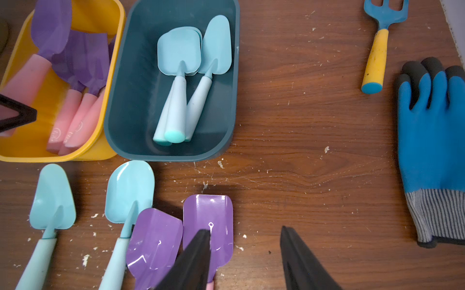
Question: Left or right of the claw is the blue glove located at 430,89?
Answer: For the blue glove located at 430,89, it's right.

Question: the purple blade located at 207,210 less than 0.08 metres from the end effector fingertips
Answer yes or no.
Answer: no

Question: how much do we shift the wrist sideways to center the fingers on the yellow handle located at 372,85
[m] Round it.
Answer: Estimate: 0.20 metres right.

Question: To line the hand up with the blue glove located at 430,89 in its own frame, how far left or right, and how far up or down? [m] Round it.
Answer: The sideways and vertical offset from the gripper's axis to the blue glove located at 430,89 is 0.27 metres right and 0.05 metres up.

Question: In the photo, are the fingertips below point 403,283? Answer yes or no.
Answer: No.

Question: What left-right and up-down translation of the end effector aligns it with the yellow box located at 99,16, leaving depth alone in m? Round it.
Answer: Needs 0.24 metres left and 0.15 metres up to point at the yellow box located at 99,16.

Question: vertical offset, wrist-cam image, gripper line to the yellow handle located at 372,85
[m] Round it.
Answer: Moving 0.05 metres up aligns it.

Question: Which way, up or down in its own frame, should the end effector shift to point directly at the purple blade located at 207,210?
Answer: To aim directly at the purple blade located at 207,210, the end effector must shift, in its own frame, down.

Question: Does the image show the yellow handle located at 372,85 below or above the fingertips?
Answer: In the image, the yellow handle located at 372,85 is above the fingertips.

